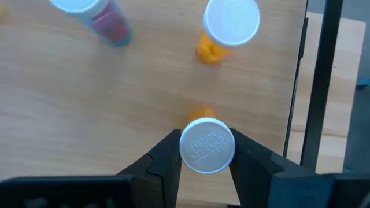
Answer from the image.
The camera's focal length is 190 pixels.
Prompt: Say the depth of the orange bottle at pixel <222, 31>.
Options: 8.6 cm | 4.5 cm | 2.4 cm | 1.3 cm
Response: 8.6 cm

Prompt: What's the distance to the upright bottle at pixel <207, 146> from the camera position?
Options: 8.9 cm | 4.3 cm
Response: 8.9 cm

Prompt: I'm trying to figure out how much farther back pixel <140, 74> is than pixel <280, 170>. Any idea?
Options: 5.4 cm | 8.4 cm
Response: 8.4 cm

